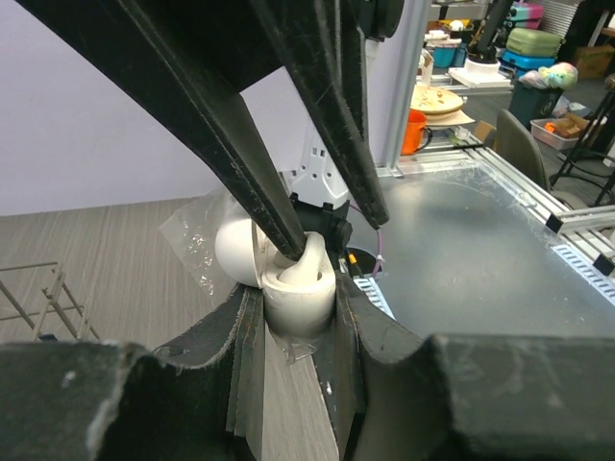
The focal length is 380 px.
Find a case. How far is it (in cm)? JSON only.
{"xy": [539, 43], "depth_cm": 358.0}
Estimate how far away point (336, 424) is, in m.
0.41
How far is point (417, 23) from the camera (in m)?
0.68
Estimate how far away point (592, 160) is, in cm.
270.7
